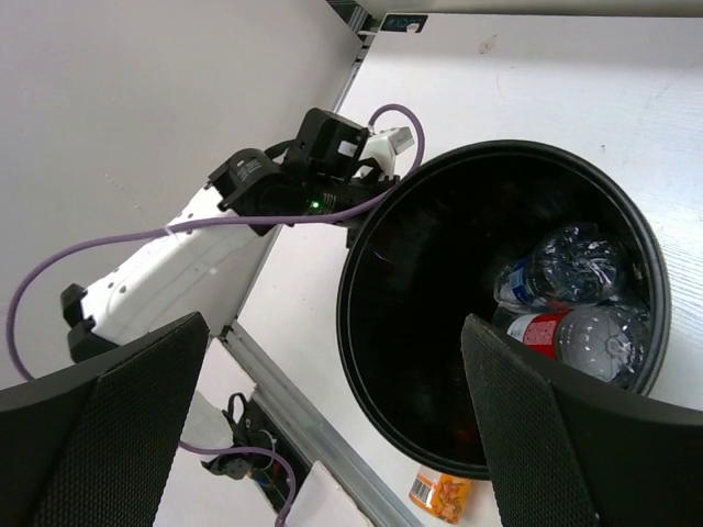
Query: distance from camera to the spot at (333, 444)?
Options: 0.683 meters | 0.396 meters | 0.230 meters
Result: 0.683 meters
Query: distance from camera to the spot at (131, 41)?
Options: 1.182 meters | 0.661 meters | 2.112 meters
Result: 0.661 meters
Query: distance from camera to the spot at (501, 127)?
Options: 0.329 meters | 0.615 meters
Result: 0.615 meters
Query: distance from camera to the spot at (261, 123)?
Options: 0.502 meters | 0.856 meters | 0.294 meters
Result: 0.856 meters
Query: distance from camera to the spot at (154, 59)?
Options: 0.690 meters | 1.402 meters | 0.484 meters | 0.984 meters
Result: 0.690 meters
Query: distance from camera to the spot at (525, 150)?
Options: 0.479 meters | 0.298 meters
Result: 0.298 meters
